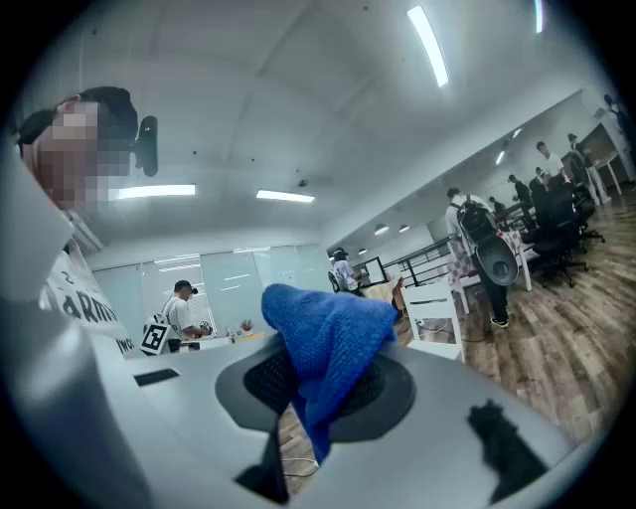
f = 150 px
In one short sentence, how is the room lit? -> The room is lit by bright white strip lights on the ceiling.
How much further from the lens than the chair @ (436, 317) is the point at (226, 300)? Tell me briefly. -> I'd say 5.4 ft.
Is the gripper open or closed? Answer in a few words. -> Partly open, with cloth between its jaws
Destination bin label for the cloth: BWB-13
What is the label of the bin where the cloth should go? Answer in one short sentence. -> The cloth should go in the bin labelled BWB-13.
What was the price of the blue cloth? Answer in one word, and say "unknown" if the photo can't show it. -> Unknown
